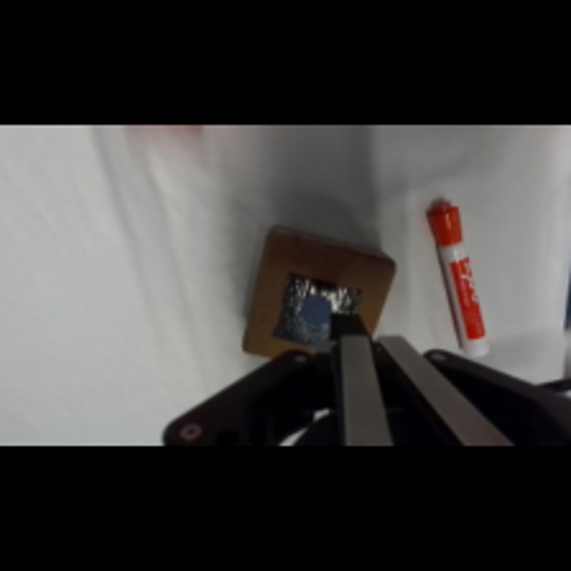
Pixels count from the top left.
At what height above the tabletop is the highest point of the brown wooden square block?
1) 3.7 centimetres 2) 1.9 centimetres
1

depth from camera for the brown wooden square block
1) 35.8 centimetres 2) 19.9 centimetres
2

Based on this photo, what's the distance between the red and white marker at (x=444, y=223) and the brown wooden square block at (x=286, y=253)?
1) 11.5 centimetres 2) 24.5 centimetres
1

